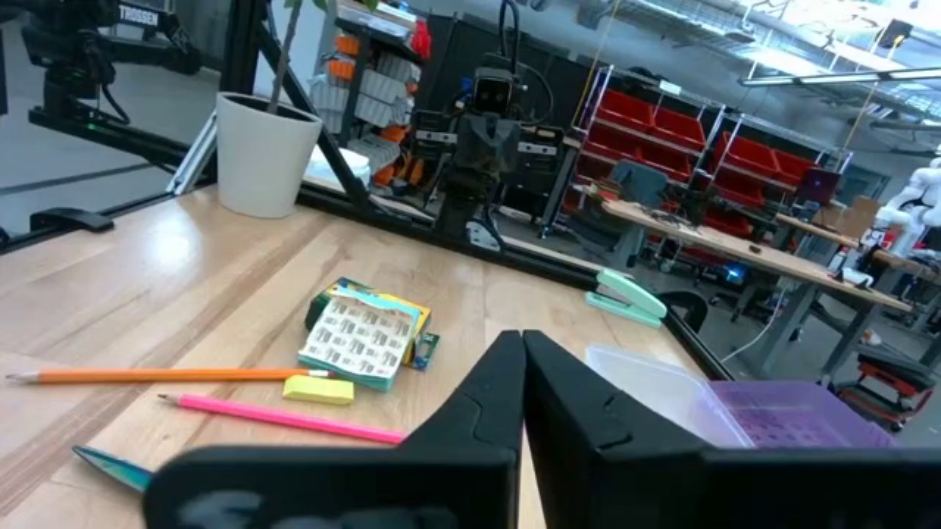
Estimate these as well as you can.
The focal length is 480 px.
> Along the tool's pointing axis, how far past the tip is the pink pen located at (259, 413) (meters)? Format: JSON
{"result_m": 0.160}
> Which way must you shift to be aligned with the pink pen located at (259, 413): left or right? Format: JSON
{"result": "left"}
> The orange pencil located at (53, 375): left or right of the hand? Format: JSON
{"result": "left"}
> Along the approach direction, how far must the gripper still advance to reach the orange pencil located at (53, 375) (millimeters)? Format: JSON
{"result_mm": 149}
